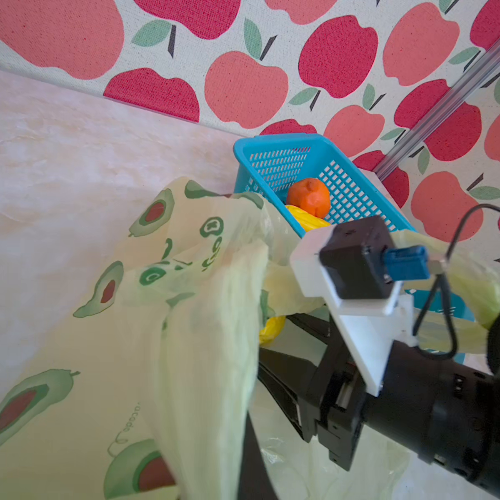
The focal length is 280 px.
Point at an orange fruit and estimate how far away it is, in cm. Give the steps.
Position in the image: (310, 196)
Endpoints: (291, 186), (330, 204)
Apparent size = √((330 − 291)² + (204 − 186)²) = 43 px
Actual size ≈ 6.4 cm
Distance from the camera = focal length × actual size ÷ apparent size = 280 × 6.4 ÷ 43 = 41.7 cm
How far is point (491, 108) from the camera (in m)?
0.660
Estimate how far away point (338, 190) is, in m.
0.493
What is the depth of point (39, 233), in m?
0.291
